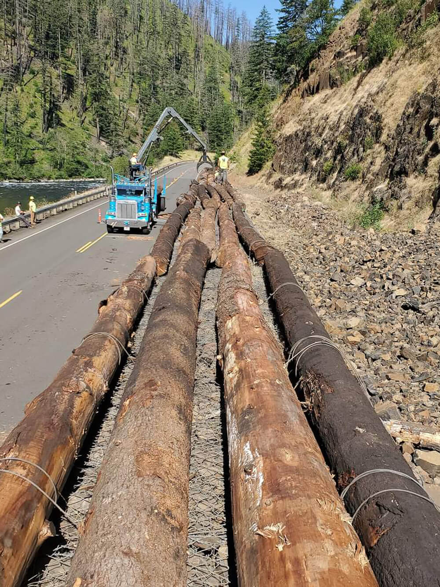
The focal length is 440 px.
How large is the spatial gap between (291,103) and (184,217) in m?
21.0

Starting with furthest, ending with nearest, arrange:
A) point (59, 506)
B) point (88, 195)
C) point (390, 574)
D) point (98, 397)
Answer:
1. point (88, 195)
2. point (98, 397)
3. point (59, 506)
4. point (390, 574)

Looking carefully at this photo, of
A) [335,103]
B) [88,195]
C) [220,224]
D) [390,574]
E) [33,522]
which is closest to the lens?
[390,574]

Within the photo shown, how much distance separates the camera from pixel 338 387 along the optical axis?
5.38 metres

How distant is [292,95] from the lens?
3619 centimetres

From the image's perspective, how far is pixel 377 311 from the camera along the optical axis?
952 centimetres

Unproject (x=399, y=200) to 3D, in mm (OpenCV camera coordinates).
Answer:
(6421, -3341, 15586)

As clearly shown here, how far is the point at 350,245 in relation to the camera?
14047 millimetres

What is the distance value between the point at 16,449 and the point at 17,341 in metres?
4.91

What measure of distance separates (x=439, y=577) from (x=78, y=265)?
13389 mm

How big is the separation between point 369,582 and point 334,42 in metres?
36.8

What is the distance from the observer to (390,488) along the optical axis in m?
3.77

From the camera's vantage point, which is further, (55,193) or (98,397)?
(55,193)

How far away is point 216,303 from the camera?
33.5ft

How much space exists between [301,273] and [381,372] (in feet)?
19.4

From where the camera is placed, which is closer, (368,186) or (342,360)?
(342,360)

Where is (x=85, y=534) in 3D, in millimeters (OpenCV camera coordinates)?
(-1059, 1889, 3416)

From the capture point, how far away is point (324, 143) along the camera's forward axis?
25.5 meters

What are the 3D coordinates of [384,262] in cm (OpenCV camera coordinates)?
(442, -83, 1166)

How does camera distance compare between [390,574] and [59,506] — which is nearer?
[390,574]

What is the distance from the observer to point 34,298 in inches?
439

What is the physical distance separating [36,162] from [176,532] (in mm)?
77157

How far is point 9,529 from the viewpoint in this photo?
343 cm
